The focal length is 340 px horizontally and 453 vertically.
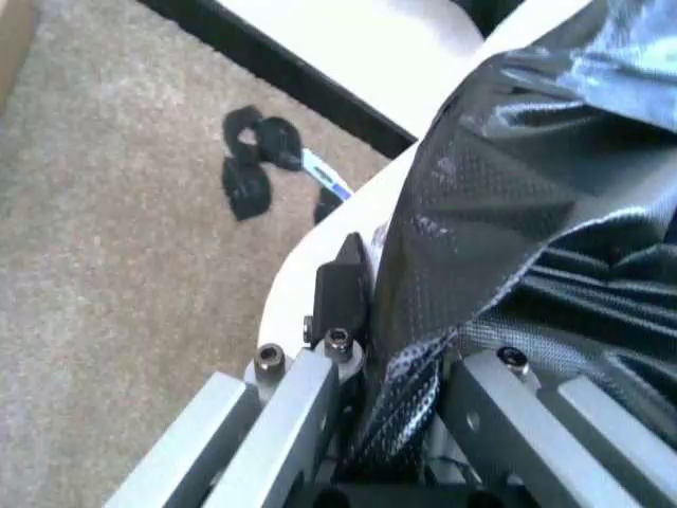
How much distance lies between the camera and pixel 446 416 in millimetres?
90

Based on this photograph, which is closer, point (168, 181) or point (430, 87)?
point (168, 181)

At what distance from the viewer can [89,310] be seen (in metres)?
0.311

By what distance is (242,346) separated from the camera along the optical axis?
1.253ft

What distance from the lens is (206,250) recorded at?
385mm

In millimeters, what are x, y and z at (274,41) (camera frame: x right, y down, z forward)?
(-80, -209, 446)

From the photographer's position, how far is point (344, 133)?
1.794ft

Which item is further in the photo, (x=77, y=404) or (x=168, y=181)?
(x=168, y=181)

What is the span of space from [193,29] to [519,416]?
0.482 metres

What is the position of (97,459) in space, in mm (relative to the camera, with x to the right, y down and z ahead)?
(-204, 132, 291)

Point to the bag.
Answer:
(529, 211)

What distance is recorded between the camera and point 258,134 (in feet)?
1.501

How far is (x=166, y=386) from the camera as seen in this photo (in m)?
0.332

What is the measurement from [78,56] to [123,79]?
0.135 feet

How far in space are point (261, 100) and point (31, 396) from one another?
0.347 metres

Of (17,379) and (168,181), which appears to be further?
(168,181)

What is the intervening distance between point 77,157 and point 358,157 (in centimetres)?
36.7

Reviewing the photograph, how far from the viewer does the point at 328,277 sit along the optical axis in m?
0.113
